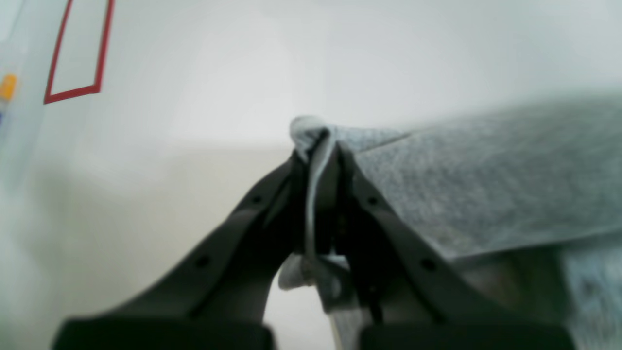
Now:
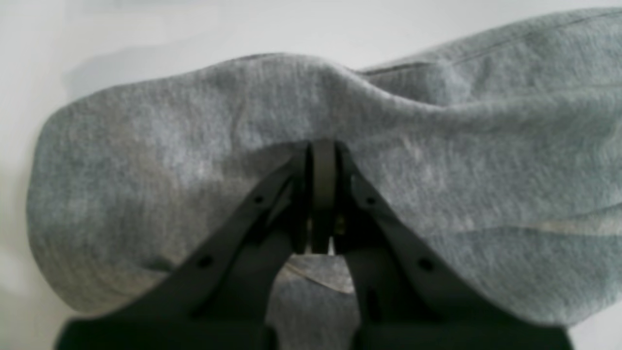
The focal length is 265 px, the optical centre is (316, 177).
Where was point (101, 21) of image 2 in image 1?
[306, 112]
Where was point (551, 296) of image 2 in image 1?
out of view
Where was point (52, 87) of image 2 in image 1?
[271, 151]
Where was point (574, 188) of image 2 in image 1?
out of view
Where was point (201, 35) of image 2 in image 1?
[372, 127]
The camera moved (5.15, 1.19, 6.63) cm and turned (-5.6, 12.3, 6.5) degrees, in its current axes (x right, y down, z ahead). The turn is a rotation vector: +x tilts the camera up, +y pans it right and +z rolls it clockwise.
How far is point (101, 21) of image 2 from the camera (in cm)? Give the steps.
Match in image 1: (306, 112)
Lens distortion: small
Corrected for the turn = (306, 112) rotated by (5.6, -12.3, -6.5) degrees = (237, 86)
Shift in x = 237 - 101 = 136 px
Pixels from centre = 237 - 316 = -79 px
Depth = (focal length × move right - pixels from centre × move ahead) / shift = (265 × 5.15 - (-79) × 6.63) / 136 = (1364.75 - (-523.77)) / 136 = 1888.52 / 136 = 13.9 cm
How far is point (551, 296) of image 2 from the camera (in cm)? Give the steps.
Match in image 1: out of view, so can't triangulate
Depth ≈ 11.9 cm
